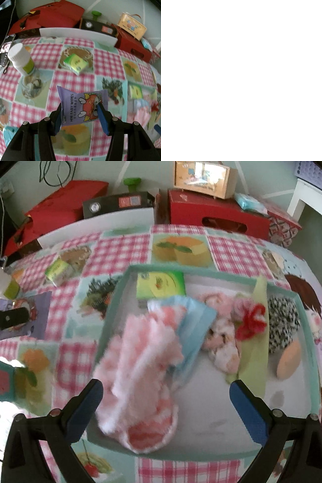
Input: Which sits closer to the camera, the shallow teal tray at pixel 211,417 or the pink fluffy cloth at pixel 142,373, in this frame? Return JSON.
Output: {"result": "pink fluffy cloth"}
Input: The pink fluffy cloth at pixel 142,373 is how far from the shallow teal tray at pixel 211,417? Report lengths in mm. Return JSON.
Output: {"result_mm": 95}
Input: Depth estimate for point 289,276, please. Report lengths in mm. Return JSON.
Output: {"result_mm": 235}
